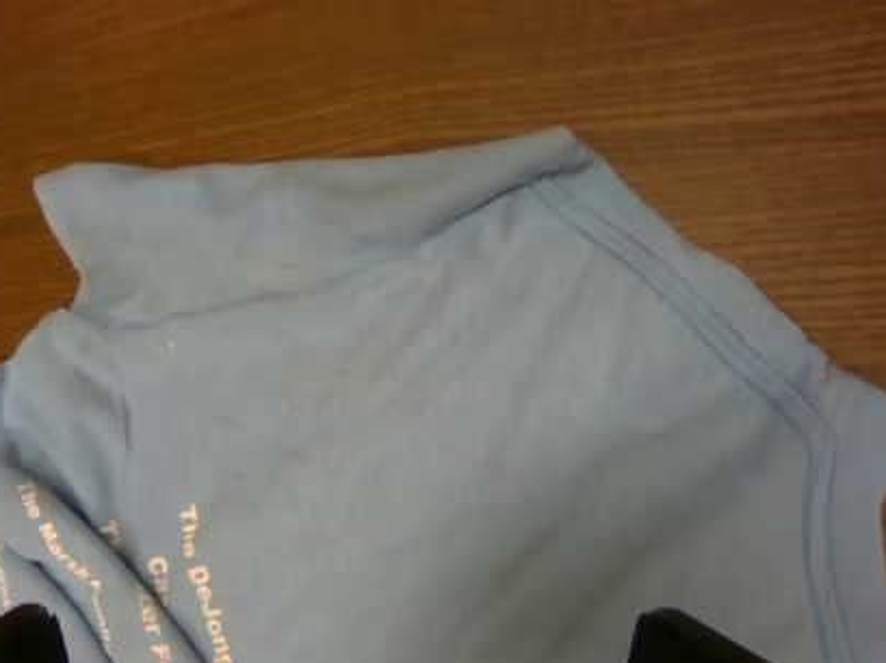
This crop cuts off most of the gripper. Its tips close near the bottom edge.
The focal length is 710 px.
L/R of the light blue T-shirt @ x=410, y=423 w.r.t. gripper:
right
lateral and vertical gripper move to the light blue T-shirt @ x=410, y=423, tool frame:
right: 2.5cm / down: 5.6cm
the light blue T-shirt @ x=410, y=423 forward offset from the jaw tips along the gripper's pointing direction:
17.3cm
